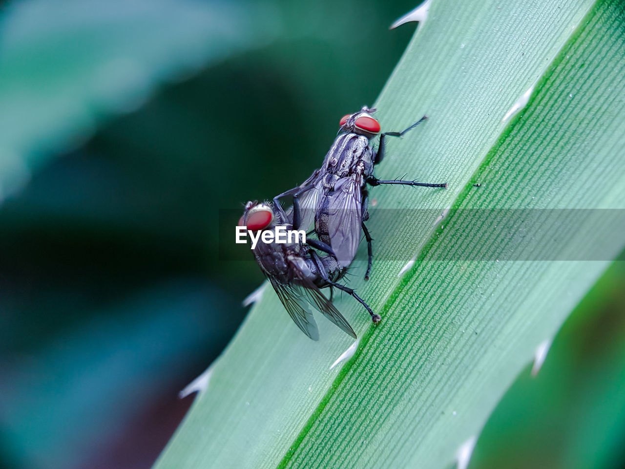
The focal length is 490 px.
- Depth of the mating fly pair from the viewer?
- 2.8cm
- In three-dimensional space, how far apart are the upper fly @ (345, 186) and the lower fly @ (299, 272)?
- 0.5cm
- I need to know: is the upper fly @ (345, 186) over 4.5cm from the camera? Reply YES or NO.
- NO
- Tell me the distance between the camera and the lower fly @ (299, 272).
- 2.7cm
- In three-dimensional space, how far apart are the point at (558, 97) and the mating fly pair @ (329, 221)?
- 1.3cm
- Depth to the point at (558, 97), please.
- 2.0cm
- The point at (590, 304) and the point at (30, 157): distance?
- 2.7cm
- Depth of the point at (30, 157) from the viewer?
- 2.5cm
